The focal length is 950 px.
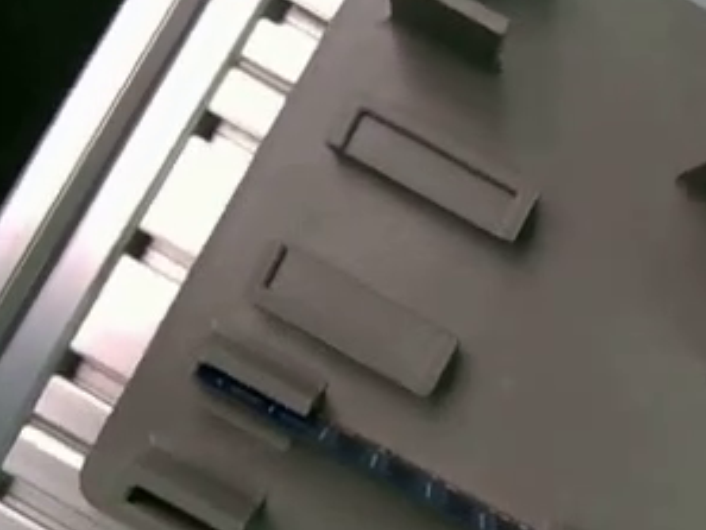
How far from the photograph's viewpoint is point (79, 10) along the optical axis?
1.07 metres

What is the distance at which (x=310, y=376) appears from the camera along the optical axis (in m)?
0.27

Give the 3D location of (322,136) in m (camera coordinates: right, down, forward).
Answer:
(-0.008, -0.036, 0.268)

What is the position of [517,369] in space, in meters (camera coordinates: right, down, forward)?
(0.046, 0.029, 0.262)

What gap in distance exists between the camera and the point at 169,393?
0.27 metres

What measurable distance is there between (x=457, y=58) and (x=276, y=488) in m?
0.13

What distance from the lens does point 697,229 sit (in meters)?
0.26

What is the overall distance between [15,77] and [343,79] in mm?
904

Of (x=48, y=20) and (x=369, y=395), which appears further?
(x=48, y=20)

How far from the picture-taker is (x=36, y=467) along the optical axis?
0.28m

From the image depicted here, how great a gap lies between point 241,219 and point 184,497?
0.08 meters

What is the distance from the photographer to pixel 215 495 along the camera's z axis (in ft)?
0.83

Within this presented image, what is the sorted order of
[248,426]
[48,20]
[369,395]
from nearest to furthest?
[248,426] → [369,395] → [48,20]

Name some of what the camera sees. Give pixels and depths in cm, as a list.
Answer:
- ram (369,464): 24.7 cm

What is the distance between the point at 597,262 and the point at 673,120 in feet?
0.15

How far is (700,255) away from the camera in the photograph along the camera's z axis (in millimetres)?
259

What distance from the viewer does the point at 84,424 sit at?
0.28 meters

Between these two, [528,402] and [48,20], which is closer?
[528,402]
